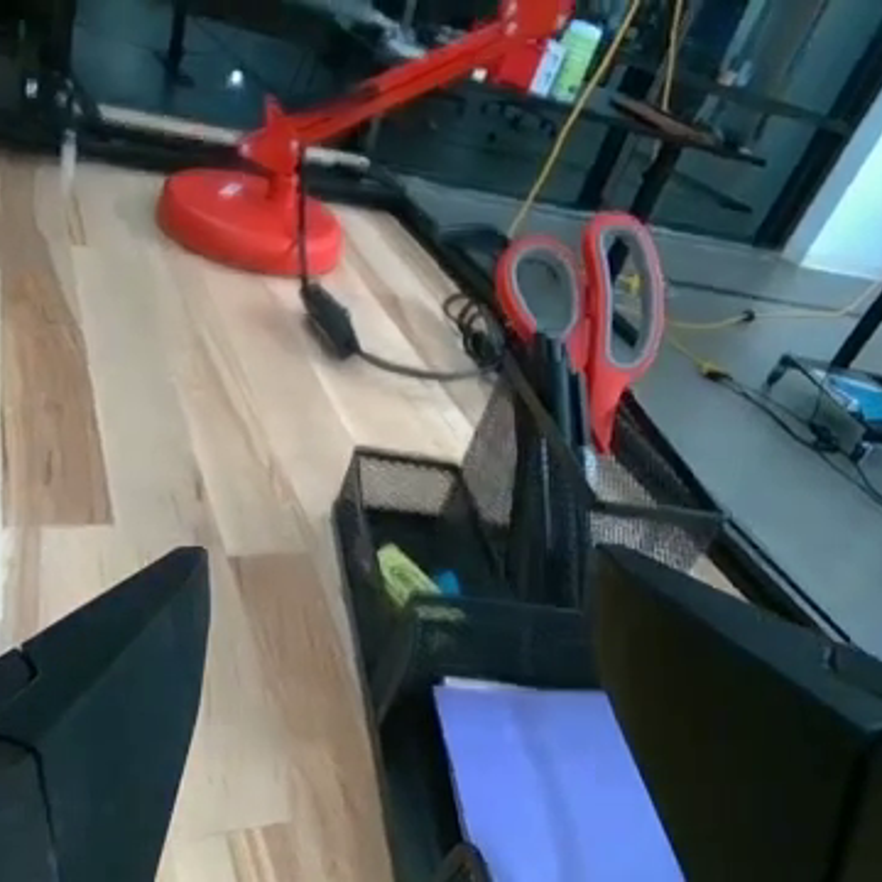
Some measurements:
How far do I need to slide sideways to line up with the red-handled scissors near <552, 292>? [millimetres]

84 to the right

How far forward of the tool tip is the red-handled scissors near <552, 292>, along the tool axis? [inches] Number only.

10.0

